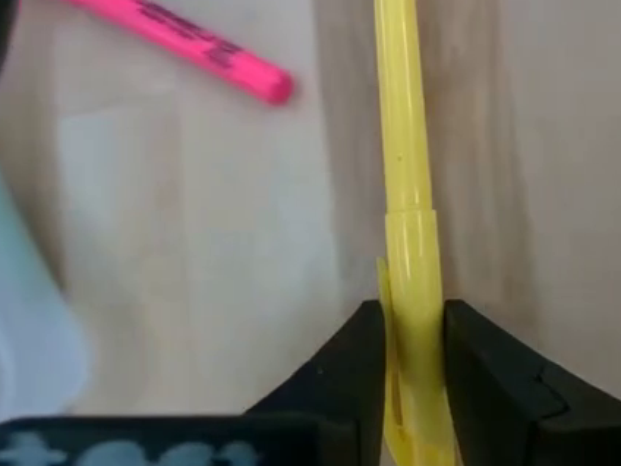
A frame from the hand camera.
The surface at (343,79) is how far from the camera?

Seen from the camera, the surface at (343,79) lies at a depth of 0.118 m.

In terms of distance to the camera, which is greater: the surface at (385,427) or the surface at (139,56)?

Of the pair the surface at (385,427) and the surface at (139,56), the one farther out is the surface at (139,56).

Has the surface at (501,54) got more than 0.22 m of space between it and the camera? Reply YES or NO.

NO

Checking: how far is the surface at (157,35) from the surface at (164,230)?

The straight-line distance between the surface at (157,35) and the surface at (164,230) is 0.051 m.

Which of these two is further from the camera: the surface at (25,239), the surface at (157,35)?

For the surface at (25,239) versus the surface at (157,35), the deeper object is the surface at (25,239).

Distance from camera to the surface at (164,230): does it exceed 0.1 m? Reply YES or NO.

YES

